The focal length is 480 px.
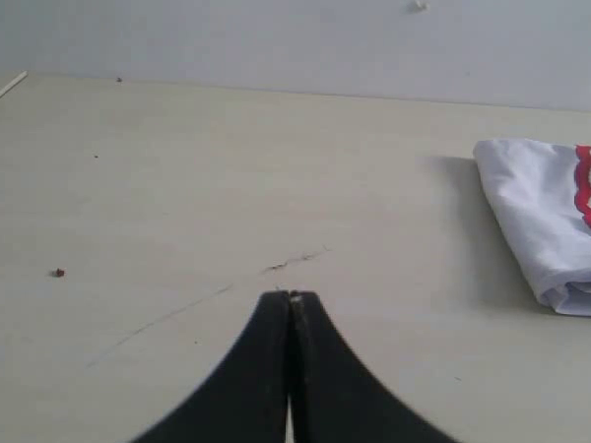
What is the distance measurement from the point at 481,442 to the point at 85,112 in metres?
0.530

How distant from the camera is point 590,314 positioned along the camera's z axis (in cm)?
36.7

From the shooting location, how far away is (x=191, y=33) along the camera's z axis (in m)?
0.624

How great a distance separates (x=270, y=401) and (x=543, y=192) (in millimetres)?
466

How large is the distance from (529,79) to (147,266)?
1.863 feet

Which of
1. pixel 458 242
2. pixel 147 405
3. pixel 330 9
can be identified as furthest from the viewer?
pixel 330 9

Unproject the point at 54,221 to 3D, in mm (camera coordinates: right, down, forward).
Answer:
(-205, 0, 413)

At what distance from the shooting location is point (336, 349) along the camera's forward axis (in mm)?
89

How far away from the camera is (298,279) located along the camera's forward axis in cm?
37.8

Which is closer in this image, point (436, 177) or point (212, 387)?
point (212, 387)

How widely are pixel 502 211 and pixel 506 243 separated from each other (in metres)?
0.030

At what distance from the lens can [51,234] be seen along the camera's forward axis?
1.312ft

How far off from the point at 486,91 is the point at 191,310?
0.533 meters

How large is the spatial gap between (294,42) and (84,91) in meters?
0.283

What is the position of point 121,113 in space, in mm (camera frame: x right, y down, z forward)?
(-212, -131, 583)

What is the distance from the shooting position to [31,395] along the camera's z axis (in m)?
0.288

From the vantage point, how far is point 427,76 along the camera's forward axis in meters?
0.662

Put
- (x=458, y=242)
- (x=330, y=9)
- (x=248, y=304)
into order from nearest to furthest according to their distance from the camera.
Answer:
(x=248, y=304) < (x=458, y=242) < (x=330, y=9)

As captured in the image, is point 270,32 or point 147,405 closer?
point 147,405

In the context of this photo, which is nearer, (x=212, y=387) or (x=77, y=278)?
(x=212, y=387)

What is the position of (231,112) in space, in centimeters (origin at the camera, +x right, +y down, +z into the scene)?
(-8.1, -13.8, 60.9)

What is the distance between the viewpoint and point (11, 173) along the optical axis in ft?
1.529

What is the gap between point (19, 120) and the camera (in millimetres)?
552
